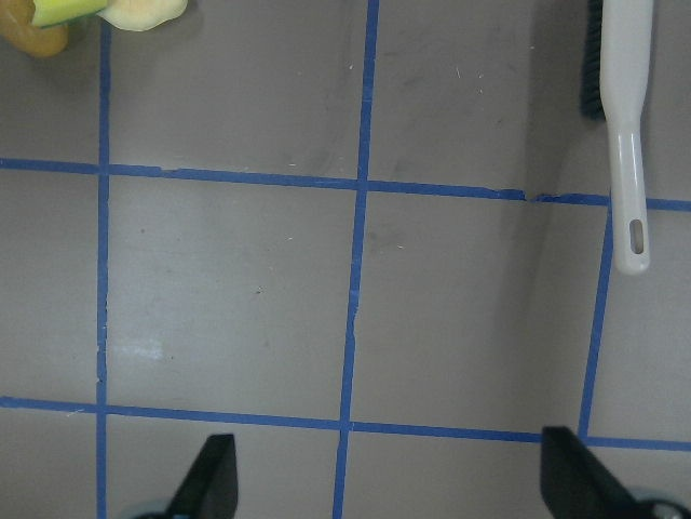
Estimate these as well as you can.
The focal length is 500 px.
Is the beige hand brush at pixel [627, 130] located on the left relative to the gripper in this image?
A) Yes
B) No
B
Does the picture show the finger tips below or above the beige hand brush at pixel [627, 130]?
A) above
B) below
B
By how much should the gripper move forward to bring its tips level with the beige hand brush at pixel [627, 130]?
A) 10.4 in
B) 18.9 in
A
